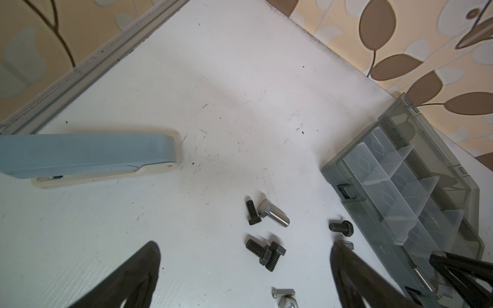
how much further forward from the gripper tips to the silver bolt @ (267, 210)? 5.1 in
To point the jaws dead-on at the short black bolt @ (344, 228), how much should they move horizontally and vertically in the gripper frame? right by 6.6 in; down by 5.7 in
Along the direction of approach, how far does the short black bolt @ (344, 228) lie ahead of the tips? 5.6 in
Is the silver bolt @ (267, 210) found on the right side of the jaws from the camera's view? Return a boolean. true
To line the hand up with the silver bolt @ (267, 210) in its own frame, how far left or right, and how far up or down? right by 1.4 in; down by 3.8 in
